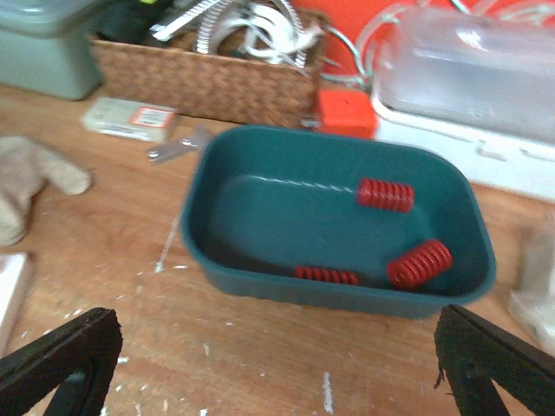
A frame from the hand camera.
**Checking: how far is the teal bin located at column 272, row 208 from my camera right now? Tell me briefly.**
Depth: 34.6 centimetres.

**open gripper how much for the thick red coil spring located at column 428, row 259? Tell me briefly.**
Maybe 2.9 centimetres.

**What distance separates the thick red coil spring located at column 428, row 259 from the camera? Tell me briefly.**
I'd estimate 29.2 centimetres.

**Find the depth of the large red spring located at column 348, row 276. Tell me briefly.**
About 27.8 centimetres from the camera.

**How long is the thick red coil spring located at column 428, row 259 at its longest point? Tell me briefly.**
Approximately 5.8 centimetres.

